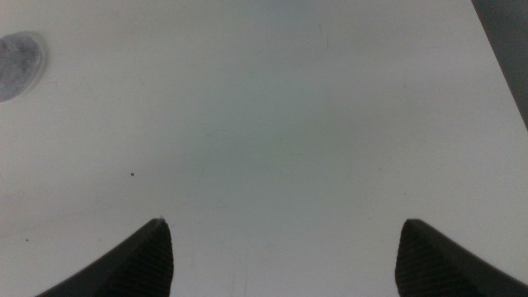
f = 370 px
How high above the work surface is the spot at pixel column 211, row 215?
0 centimetres
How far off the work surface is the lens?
33 centimetres
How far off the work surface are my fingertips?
21 centimetres
